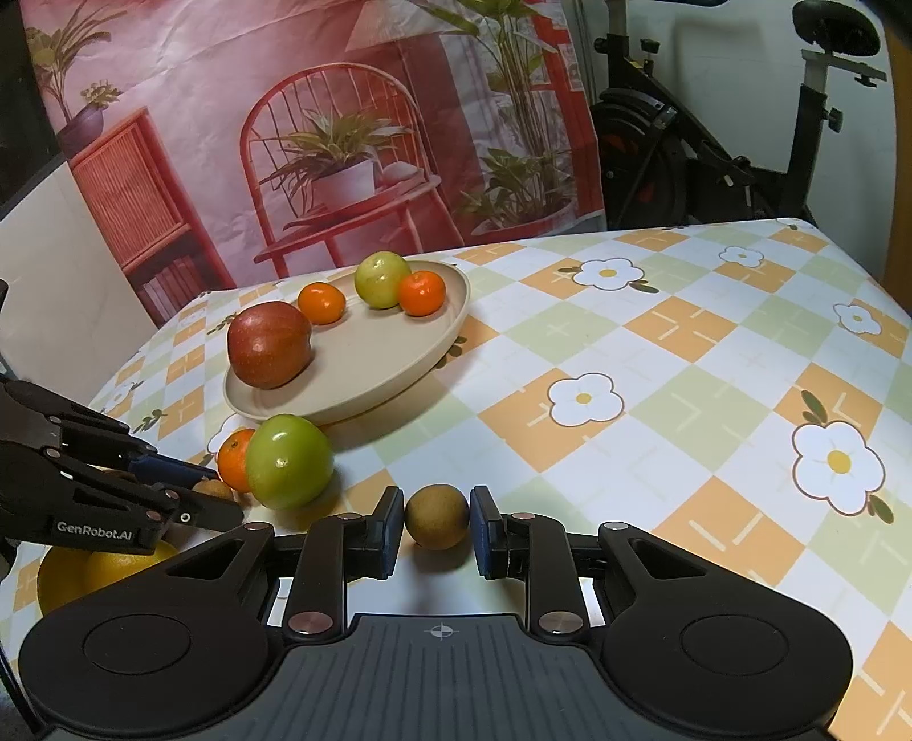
To line the red apple up vertically with the orange at (x=422, y=292) in the picture, must the red apple slide to the right?
yes
To put the red apple at the image centre by turning the camera, should the camera turn left or right?
left
After exchanging the positions of the green fruit at (x=289, y=456) and the red apple, would the camera see the red apple as the nearer of the two?
yes
